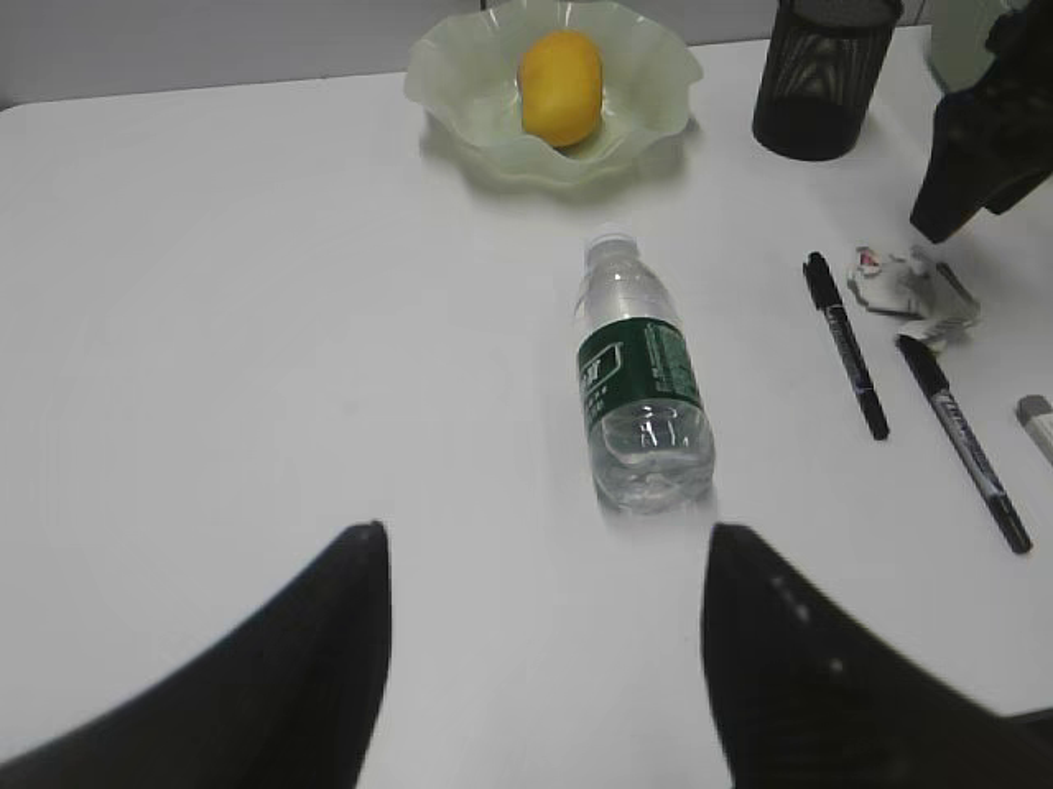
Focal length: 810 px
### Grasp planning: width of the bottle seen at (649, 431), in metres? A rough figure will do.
0.06 metres.

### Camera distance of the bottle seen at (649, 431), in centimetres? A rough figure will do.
38 centimetres.

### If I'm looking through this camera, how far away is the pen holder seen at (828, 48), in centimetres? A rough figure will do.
55 centimetres.

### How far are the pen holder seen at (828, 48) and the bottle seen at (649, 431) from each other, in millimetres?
329 millimetres.

